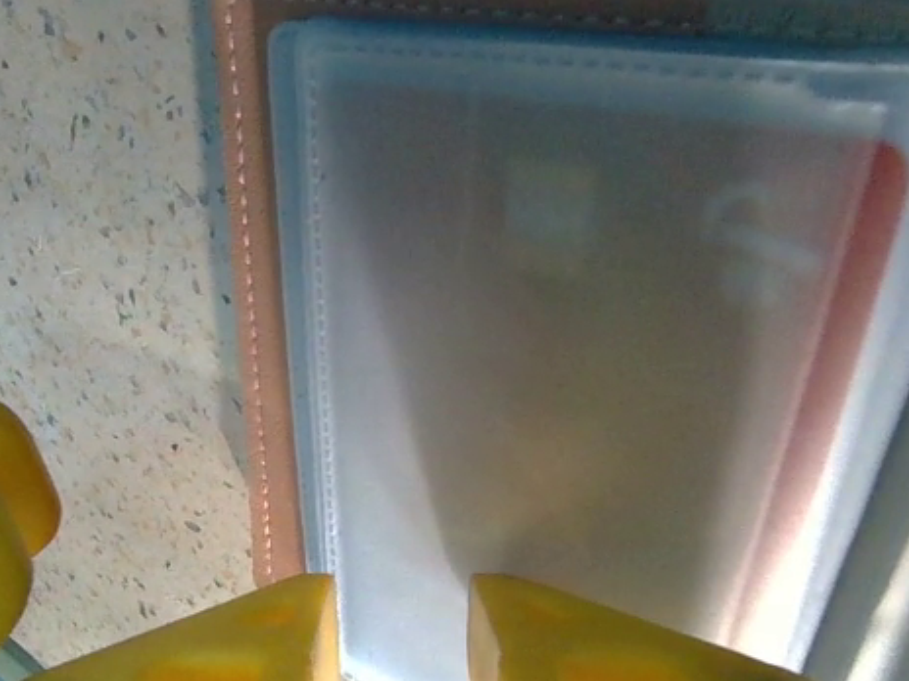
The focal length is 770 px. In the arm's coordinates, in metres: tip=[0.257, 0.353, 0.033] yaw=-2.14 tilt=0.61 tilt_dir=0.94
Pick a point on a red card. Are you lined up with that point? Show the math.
Red card: at (868, 302)
Spot straight below the gripper: (434, 578)
Error right in the image ≈ 0.039 m
Error up in the image ≈ 0.048 m
Image right, in the arm's axes = (cos(yaw), sin(yaw)) = (cos(-2.14), sin(-2.14)) = (-0.539, -0.842)
Image up, in the arm's axes = (-sin(yaw), cos(yaw)) = (0.842, -0.539)
Move = error right × image right + error up × image up = 0.039 × (-0.539, -0.842) + 0.048 × (0.842, -0.539) = (0.019, -0.059) m
Goal = tip + move = (0.257, 0.353) + (0.019, -0.059) = (0.276, 0.294) m
Distance to move = √(0.019² + (-0.059)²) = 0.062 m
Lined up (within 0.02 m)? 0.062 ≥ 0.02, so no
